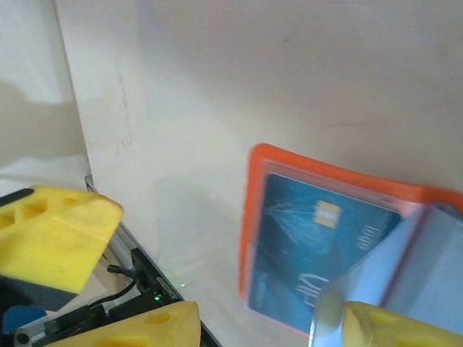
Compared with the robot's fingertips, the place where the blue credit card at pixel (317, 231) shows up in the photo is higher.
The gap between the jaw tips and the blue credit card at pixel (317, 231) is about 5.0 centimetres.
